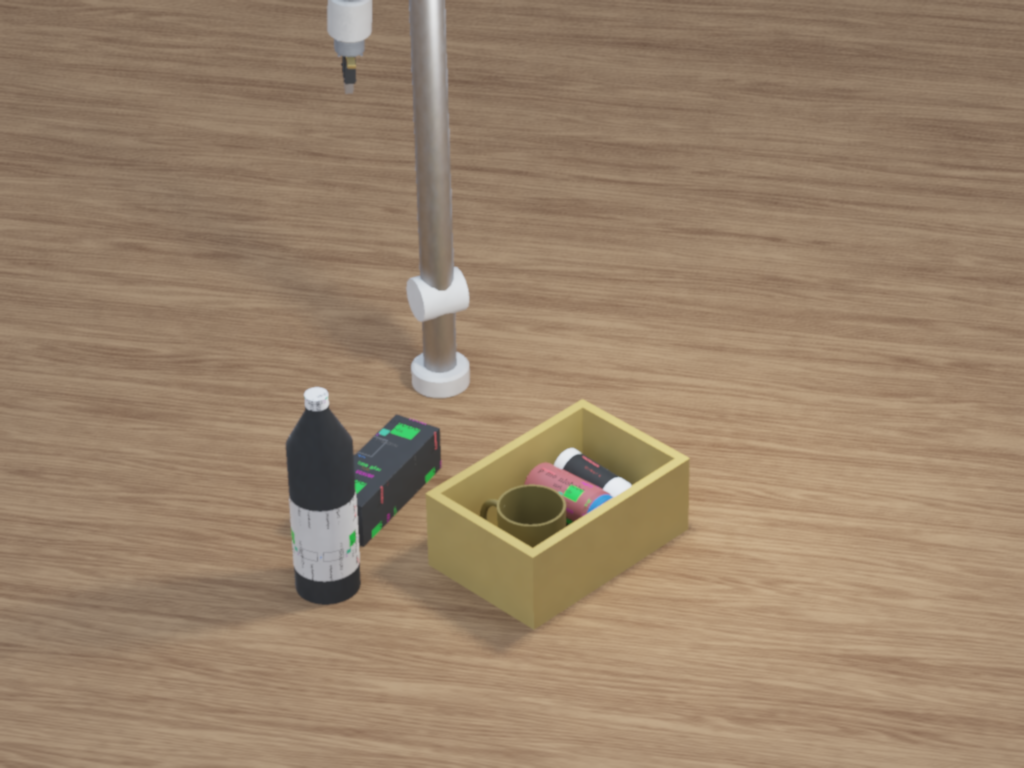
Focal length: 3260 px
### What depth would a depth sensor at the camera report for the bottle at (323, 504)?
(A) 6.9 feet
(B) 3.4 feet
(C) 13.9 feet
(C) 13.9 feet

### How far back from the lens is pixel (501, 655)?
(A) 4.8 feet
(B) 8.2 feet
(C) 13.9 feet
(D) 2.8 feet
(C) 13.9 feet

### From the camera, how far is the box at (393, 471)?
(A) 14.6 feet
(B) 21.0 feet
(A) 14.6 feet

